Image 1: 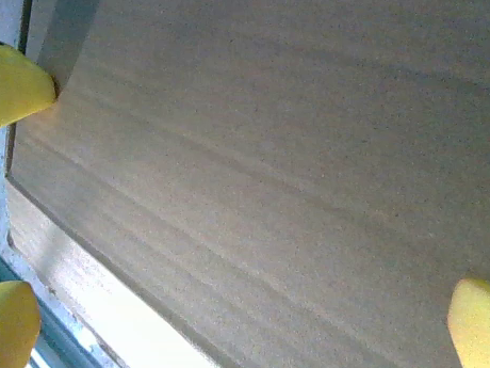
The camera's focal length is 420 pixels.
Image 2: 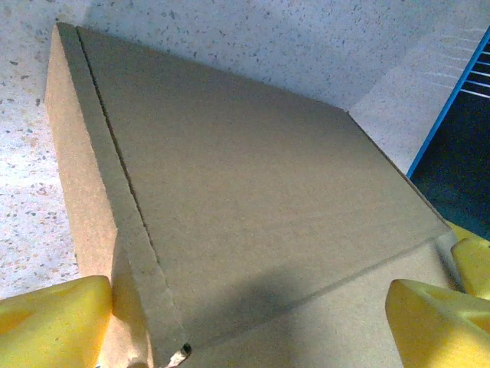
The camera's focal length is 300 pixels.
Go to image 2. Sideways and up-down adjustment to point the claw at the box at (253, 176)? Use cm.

0.1 cm to the right and 1.0 cm up

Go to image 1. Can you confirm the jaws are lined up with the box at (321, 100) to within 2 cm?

No

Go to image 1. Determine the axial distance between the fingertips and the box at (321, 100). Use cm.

4.1 cm

